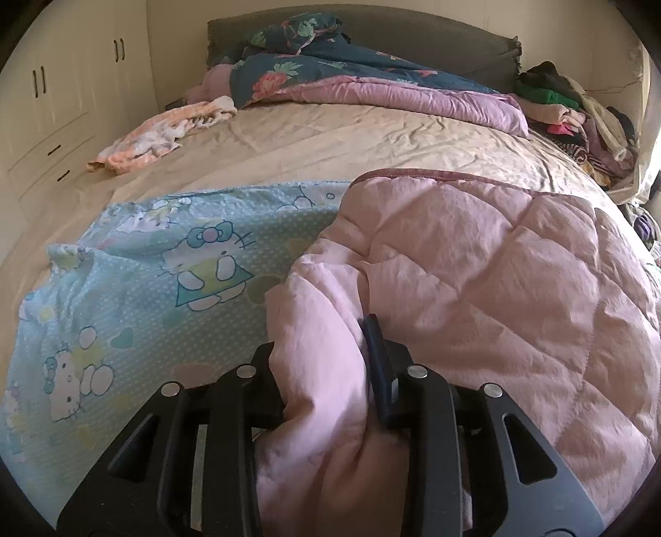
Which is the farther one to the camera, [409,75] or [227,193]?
[409,75]

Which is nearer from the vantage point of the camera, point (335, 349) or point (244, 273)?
point (335, 349)

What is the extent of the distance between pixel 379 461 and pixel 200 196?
1.148ft

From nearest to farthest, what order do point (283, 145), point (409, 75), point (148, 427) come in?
point (148, 427) → point (283, 145) → point (409, 75)

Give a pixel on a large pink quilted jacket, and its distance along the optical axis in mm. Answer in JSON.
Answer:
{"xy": [487, 273], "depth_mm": 115}

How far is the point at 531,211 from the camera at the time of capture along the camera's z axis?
0.436 ft

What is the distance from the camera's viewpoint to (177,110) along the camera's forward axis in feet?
2.010

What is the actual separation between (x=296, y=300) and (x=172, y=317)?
142mm

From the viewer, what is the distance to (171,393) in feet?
0.200

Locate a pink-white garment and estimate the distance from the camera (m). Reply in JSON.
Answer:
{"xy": [165, 132], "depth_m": 0.544}

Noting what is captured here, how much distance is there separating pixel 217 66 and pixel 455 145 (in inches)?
44.88

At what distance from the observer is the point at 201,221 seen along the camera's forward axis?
259 millimetres

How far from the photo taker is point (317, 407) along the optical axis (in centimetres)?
6.8

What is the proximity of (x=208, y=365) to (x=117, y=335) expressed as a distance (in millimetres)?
102

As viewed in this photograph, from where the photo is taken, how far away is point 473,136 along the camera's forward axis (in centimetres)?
58.9

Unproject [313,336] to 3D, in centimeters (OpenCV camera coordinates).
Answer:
(-0.6, 2.6, 8.6)

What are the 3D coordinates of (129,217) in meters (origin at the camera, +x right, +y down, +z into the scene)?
(-0.292, -0.066, 0.282)

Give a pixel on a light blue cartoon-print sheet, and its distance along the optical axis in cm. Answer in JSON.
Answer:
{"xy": [173, 281], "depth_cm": 19.8}

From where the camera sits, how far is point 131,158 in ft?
1.497

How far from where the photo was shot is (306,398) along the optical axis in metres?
0.070
